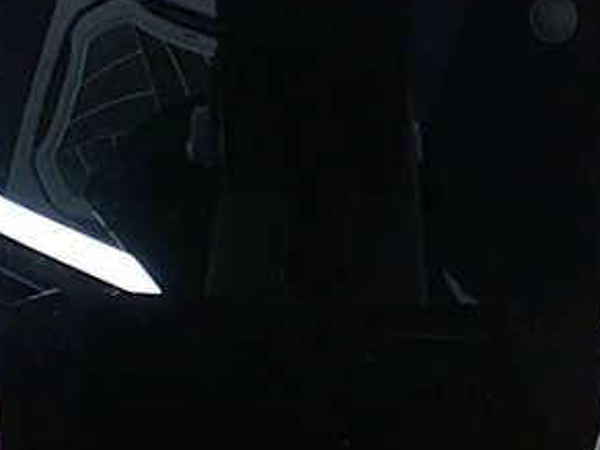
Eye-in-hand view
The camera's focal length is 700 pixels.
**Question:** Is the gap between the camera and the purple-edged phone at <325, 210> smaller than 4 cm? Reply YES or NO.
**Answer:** NO.

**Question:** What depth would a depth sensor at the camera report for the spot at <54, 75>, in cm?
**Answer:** 7.5 cm.

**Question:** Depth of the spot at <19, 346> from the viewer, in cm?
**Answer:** 8.3 cm.

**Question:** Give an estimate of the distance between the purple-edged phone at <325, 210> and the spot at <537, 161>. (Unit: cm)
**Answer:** 2.6 cm.

